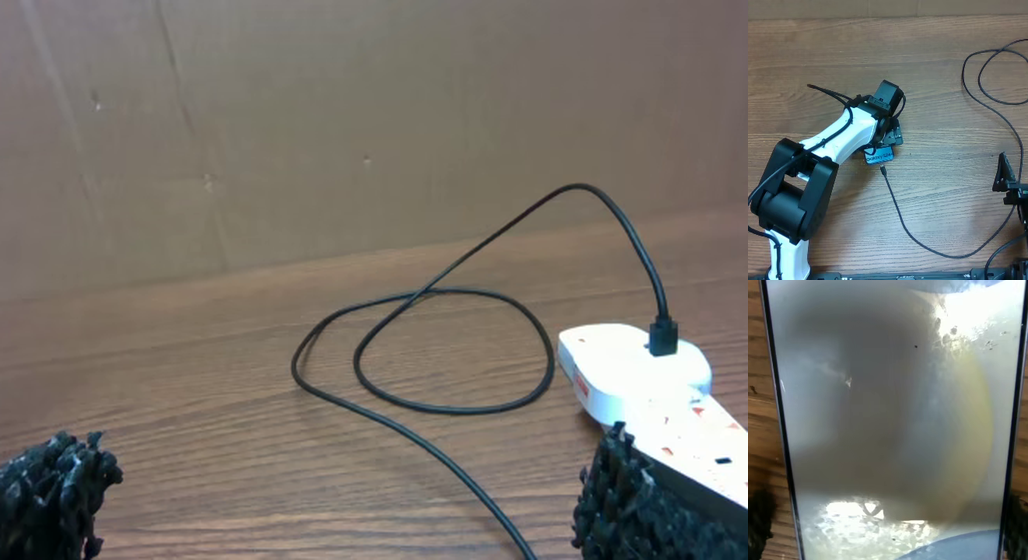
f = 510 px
the strip at 663,388 lateral displacement from the gripper axis ... 176 mm right.
the strip at 663,388 approach-axis distance ahead of gripper ... 159 mm.
